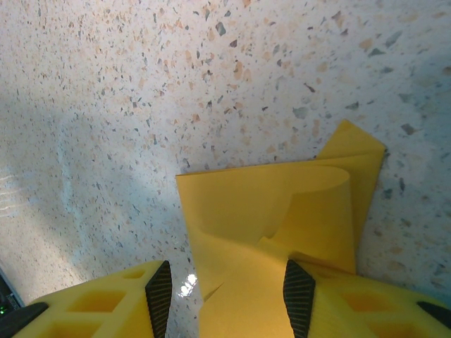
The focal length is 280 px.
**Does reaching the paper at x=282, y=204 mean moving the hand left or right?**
right

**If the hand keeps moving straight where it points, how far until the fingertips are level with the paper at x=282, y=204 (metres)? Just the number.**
0.005

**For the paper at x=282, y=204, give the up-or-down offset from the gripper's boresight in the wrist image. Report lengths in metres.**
0.024 up

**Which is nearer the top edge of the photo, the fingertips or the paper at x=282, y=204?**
the paper at x=282, y=204

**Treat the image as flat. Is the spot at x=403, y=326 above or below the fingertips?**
below

